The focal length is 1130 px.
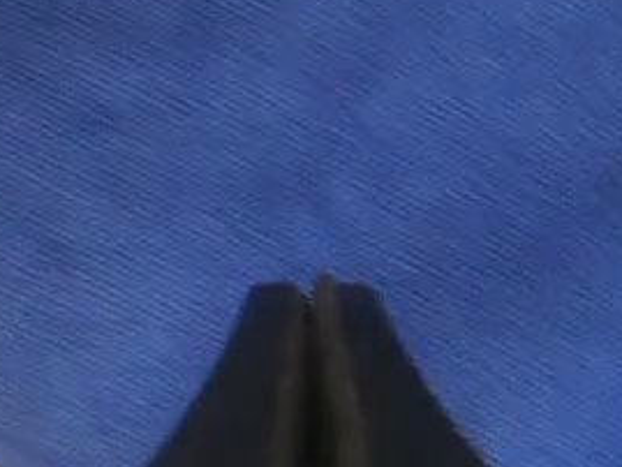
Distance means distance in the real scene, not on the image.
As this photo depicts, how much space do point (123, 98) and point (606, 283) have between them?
0.08m

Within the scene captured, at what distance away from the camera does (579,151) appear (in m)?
0.18

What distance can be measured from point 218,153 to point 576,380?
0.07 metres

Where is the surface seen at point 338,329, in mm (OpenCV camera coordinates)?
(2, 9, 105)

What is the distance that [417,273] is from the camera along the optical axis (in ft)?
0.60

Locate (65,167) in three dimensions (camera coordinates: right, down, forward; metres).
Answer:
(-0.038, -0.010, 0.176)

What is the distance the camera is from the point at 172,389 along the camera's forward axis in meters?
0.18

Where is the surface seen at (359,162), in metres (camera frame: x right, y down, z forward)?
(0.008, -0.011, 0.181)

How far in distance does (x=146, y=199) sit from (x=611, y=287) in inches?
2.92

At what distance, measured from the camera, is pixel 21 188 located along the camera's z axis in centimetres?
17.6

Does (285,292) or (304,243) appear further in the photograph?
(304,243)

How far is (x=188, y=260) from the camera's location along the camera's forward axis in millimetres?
179

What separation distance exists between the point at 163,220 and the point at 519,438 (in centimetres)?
6.4

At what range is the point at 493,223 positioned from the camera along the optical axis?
7.17 inches

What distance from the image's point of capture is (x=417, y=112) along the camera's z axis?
18.1cm

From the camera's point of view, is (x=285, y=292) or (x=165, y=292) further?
(x=165, y=292)

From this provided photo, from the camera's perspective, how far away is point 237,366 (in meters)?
0.10

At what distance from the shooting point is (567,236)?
0.18 metres

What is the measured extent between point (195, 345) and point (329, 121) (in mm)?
40

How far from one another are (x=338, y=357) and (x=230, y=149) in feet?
0.28
